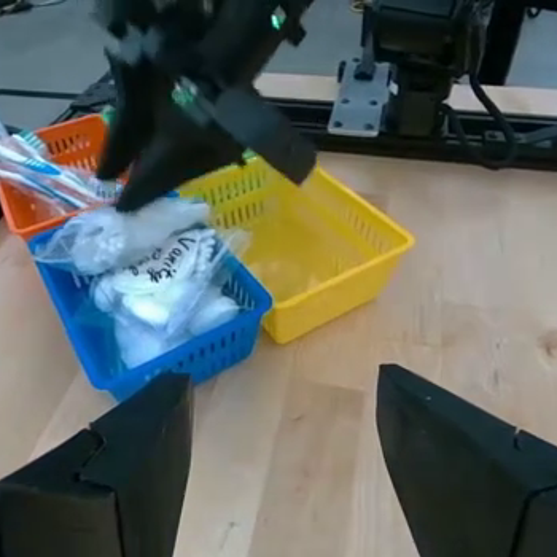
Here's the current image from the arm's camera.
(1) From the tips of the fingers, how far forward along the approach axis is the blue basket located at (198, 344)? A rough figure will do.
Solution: 7 inches
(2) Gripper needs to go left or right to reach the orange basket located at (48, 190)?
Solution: left
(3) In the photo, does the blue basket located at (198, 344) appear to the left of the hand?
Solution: yes
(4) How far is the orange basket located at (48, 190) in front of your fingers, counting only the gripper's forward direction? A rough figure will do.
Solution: 13 inches
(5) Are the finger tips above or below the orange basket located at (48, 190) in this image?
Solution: below
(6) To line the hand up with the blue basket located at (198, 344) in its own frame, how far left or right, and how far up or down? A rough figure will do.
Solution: left: 1 inch / down: 3 inches
